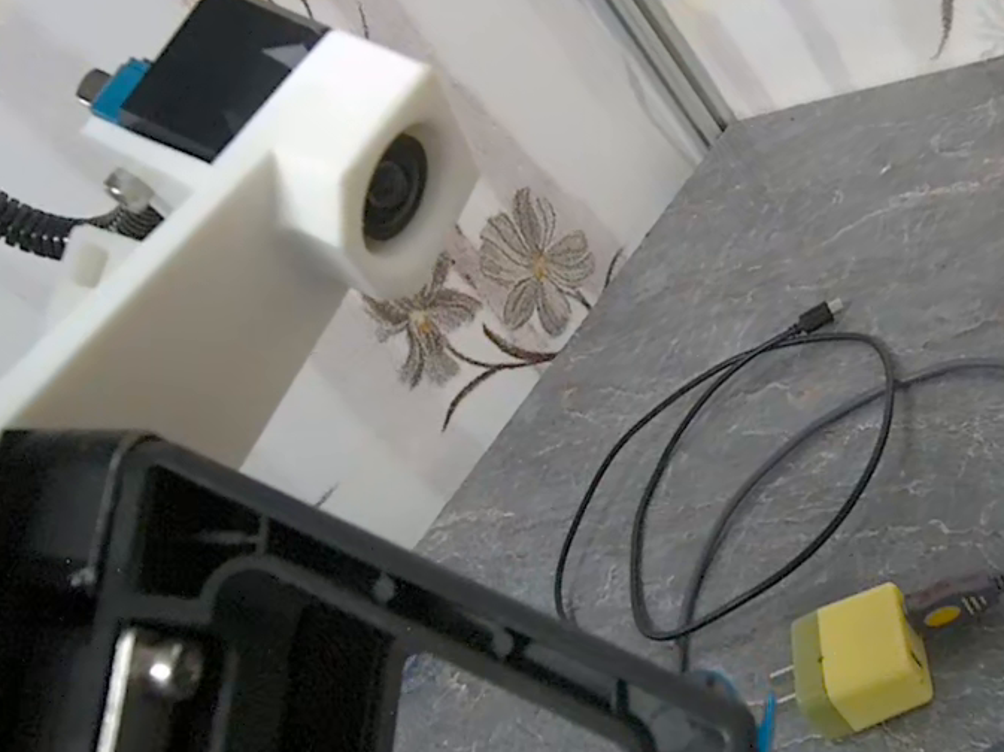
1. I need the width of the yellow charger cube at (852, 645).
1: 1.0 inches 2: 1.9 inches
2
